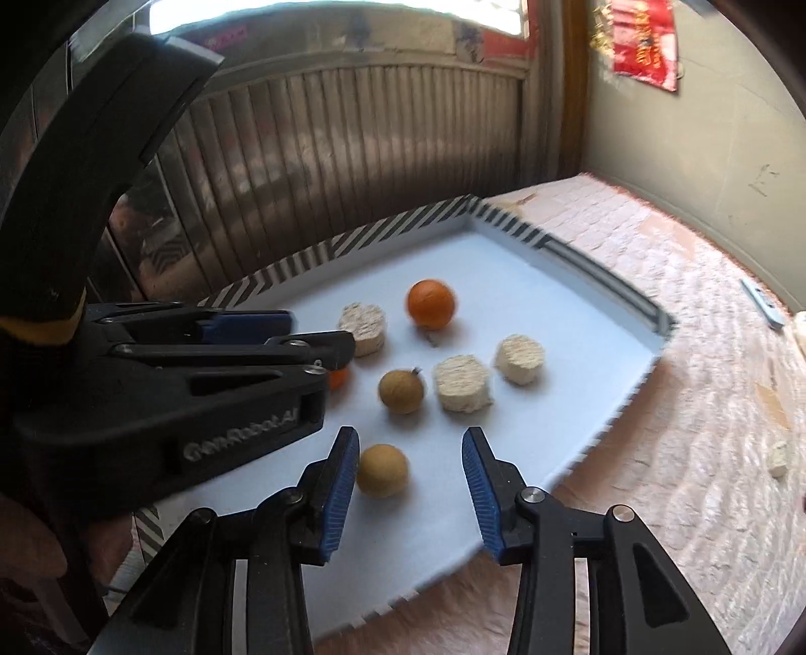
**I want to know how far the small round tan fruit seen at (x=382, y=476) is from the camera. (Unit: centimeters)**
12 cm

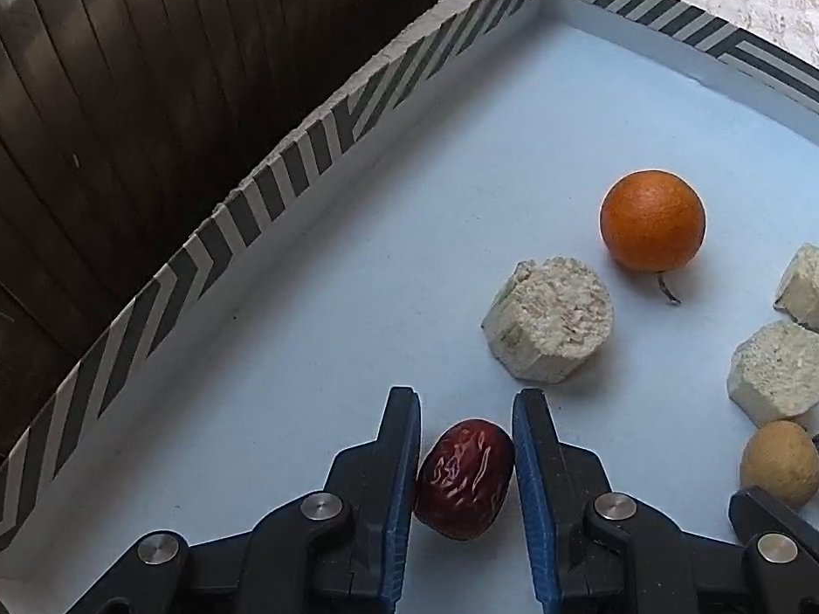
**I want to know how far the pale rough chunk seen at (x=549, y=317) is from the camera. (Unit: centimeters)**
13 cm

